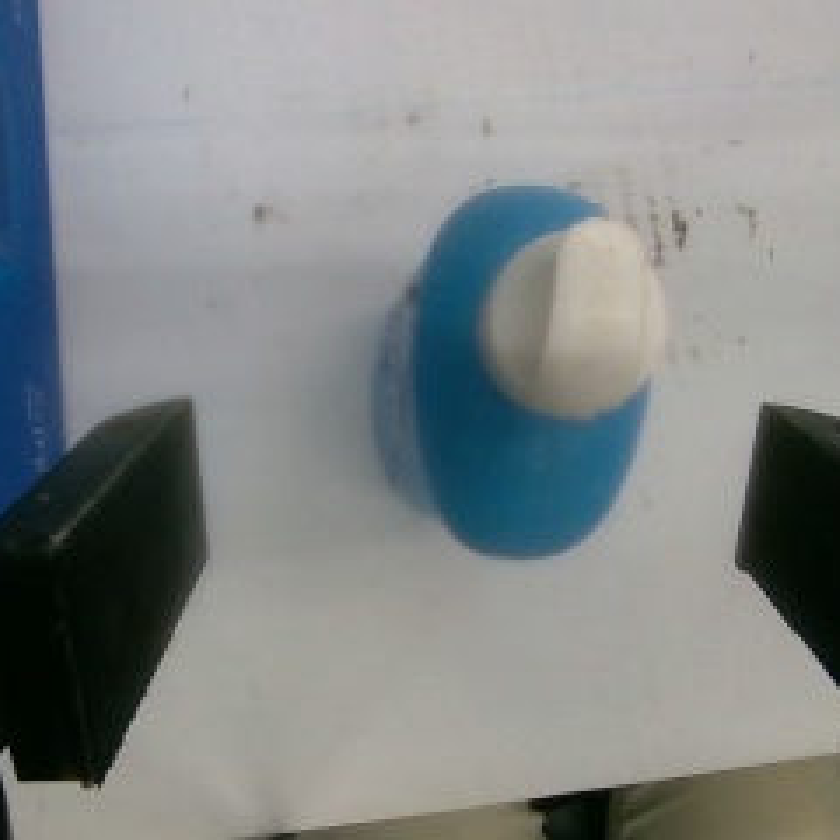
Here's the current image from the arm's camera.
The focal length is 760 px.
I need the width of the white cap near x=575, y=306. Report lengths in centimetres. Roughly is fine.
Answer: Close to 3 cm.
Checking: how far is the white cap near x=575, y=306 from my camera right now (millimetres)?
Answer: Somewhere near 125 mm.
